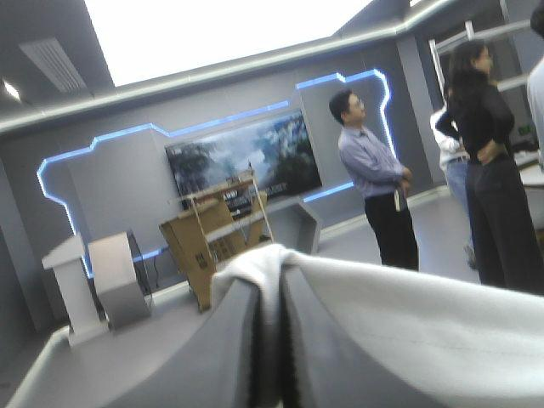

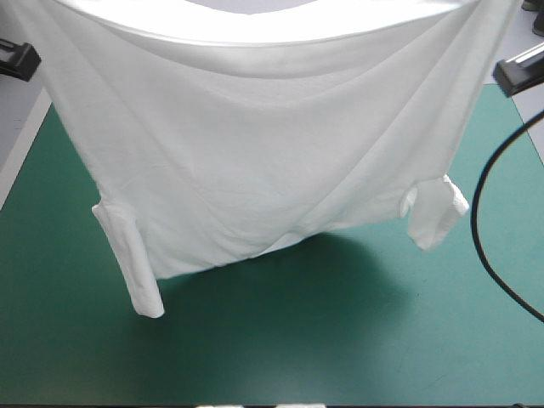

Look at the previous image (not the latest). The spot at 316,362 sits 7.1 centimeters from the camera.
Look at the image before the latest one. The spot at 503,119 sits 191.8 centimeters from the camera.
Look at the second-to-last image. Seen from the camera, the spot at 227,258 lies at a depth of 456.6 centimeters.
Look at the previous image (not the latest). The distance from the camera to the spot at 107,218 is 504.4 centimeters.
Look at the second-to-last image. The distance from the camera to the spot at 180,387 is 6.3 centimeters.
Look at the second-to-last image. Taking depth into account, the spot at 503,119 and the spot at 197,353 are 215.5 centimeters apart.
